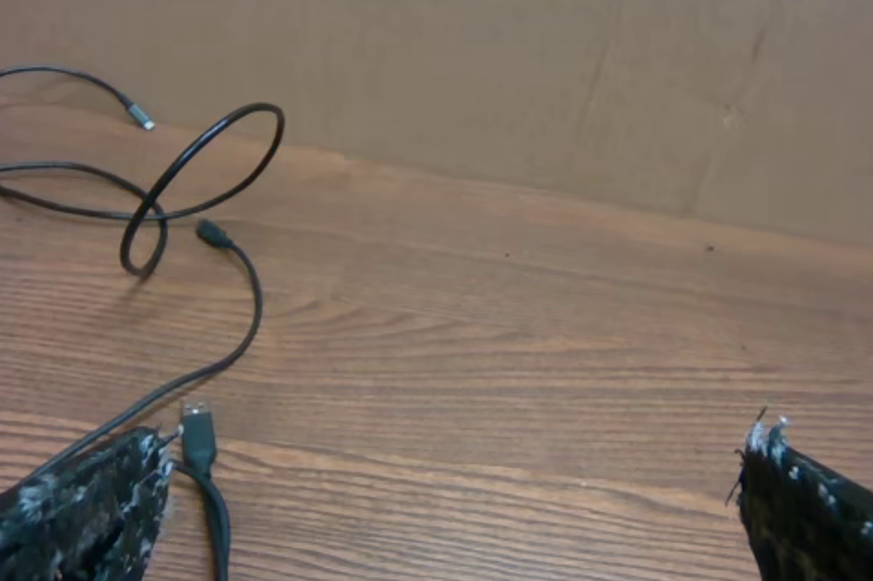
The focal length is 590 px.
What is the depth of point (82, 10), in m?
0.541
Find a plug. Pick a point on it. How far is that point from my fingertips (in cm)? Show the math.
Where the fingertips would meet: at (457, 466), depth ~ 9.5 cm
Plug: at (199, 439), depth ~ 27.8 cm
Ahead = object depth - fingertip depth = 27.8 - 9.5 = 18.3 cm
Right of the fingertips ~ -12.3 cm
Down from the fingertips ~ 5.3 cm
Straight-line distance = sqrt(ahead**2 + right**2 + down**2) = sqrt(18.3**2 + (-12.3)**2 + 5.3**2) = 22.7 cm
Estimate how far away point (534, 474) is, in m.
0.308
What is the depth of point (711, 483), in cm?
32.6
